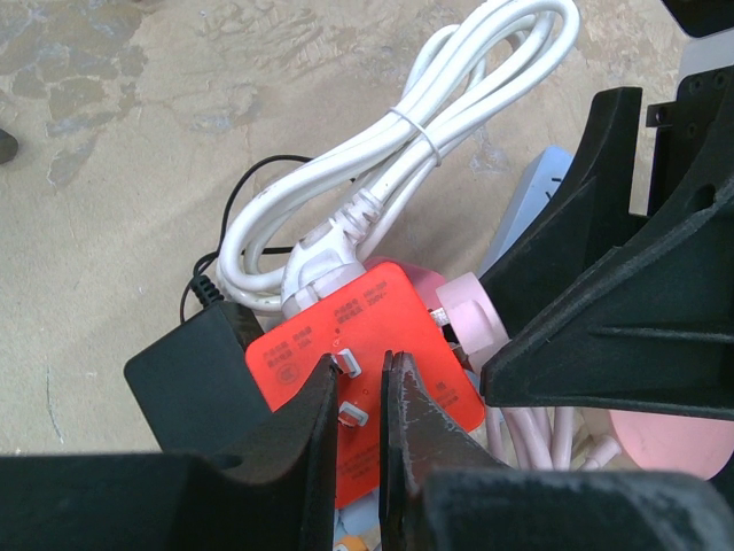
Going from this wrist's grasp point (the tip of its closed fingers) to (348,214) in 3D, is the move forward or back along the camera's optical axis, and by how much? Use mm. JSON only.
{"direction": "forward", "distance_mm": 34}

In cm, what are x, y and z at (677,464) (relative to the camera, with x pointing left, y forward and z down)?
(-18.6, 28.1, 11.3)

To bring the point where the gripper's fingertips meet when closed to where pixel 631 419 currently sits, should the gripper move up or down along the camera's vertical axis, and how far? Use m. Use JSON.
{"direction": "down", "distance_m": 0.060}

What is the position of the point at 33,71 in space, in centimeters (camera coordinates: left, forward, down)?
(17.5, 27.0, -10.7)

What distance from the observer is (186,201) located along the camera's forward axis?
0.272 metres

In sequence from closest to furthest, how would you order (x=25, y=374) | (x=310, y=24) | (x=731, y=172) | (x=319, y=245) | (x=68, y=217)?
(x=731, y=172) < (x=319, y=245) < (x=25, y=374) < (x=68, y=217) < (x=310, y=24)

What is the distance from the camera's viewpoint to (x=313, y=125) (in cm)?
30.0

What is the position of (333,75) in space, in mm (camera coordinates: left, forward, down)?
(21, 312, -126)

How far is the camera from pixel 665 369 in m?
0.139

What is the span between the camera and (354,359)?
0.513 feet

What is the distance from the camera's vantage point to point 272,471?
7.1 centimetres

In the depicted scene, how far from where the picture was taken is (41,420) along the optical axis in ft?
0.765

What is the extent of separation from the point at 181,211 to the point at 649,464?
0.995 feet

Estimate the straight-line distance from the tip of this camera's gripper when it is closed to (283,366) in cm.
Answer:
3.2

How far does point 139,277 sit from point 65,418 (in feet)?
0.240

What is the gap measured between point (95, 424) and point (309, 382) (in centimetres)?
17.0

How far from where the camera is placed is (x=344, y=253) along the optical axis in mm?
178

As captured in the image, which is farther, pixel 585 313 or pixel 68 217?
pixel 68 217

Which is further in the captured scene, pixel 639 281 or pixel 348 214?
pixel 348 214

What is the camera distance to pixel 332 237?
18.0 centimetres

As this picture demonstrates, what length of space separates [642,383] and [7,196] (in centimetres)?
29.1

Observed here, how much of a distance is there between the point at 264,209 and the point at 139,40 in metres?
0.178

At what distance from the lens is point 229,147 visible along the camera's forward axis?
285 mm

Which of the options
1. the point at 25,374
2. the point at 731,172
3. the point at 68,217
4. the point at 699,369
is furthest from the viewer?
the point at 68,217

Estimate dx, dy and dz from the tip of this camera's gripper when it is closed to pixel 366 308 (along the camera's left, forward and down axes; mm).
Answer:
(1, 10, -15)

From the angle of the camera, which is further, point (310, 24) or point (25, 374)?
point (310, 24)
